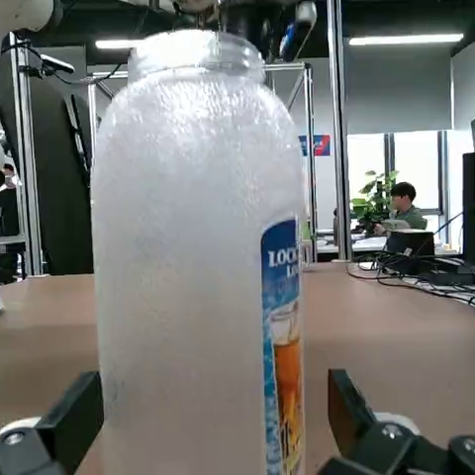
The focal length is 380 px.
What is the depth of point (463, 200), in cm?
103.4
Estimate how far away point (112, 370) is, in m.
0.14
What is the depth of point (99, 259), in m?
0.14
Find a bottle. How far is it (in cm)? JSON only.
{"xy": [197, 190], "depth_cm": 12.8}
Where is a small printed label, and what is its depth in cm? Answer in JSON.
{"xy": [279, 244], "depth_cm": 13.9}
